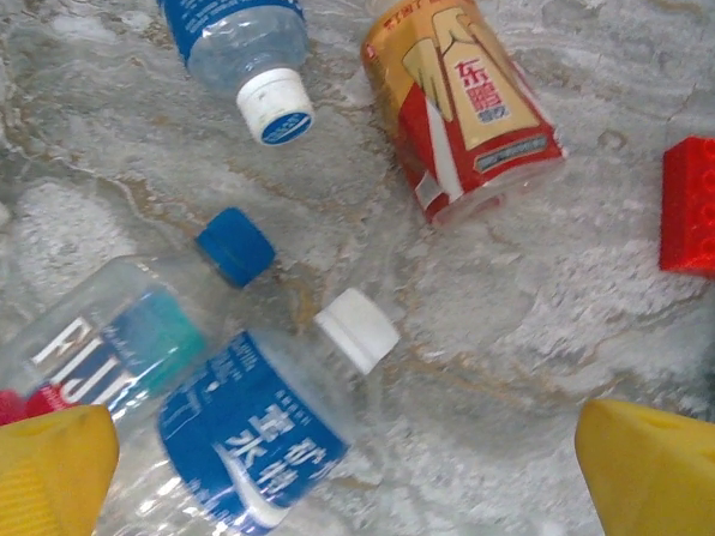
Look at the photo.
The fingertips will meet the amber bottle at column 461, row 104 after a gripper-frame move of 1.8 in right, 1.8 in up and 4.7 in forward.
